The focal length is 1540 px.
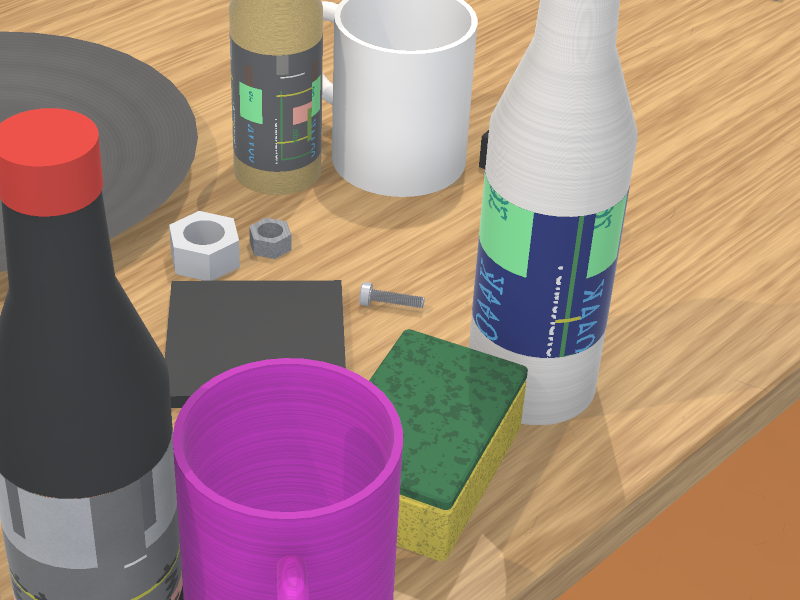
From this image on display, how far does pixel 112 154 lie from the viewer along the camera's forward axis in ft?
2.722

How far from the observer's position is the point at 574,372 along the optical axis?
0.672 meters

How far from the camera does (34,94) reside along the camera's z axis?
872mm

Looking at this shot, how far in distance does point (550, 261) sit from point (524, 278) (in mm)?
15

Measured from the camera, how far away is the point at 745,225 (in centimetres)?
81.3

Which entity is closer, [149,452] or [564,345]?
[149,452]

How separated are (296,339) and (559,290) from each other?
0.139 metres

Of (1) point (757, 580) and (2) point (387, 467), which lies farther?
(1) point (757, 580)

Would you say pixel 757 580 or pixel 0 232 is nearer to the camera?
pixel 0 232

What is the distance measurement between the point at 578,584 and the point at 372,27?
3.225ft

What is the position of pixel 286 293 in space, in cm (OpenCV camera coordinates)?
(-5.5, -0.3, 74.1)

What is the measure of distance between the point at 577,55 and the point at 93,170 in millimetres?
221

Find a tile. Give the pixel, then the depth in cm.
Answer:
(249,327), 72.0 cm

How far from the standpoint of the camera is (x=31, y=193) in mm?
430

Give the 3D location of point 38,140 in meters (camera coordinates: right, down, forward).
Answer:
(-0.102, -0.045, 0.434)

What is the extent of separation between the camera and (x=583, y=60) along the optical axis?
586 mm

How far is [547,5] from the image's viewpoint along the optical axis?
0.581 metres

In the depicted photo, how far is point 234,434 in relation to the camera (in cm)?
55.2
